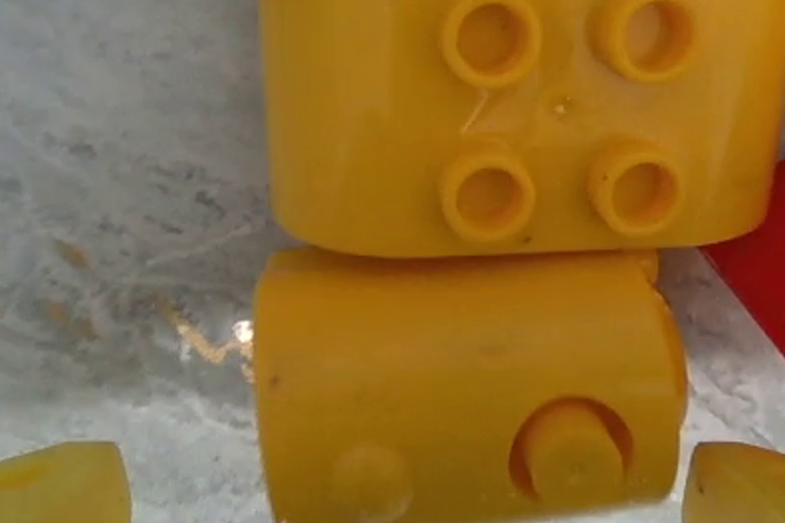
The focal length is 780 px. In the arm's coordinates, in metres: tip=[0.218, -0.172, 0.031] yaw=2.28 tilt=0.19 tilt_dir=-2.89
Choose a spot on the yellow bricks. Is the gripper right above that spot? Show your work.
Yellow bricks: at (464, 393)
Going straight down, the gripper lands at: (405, 485)
Error right in the image ≈ 0.006 m
Error up in the image ≈ 0.017 m
Image right, in the arm's axes = (cos(yaw), sin(yaw)) = (cos(2.28), sin(2.28)) = (-0.651, 0.759)
Image up, in the arm's axes = (-sin(yaw), cos(yaw)) = (-0.759, -0.651)
Move = error right × image right + error up × image up = 0.006 × (-0.651, 0.759) + 0.017 × (-0.759, -0.651) = (-0.017, -0.007) m
Target = tip + move = (0.218, -0.172) + (-0.017, -0.007) = (0.201, -0.179) m
Distance to move = √((-0.017)² + (-0.007)²) = 0.018 m
Lined up (within 0.02 m)? 0.018 < 0.02, so yes
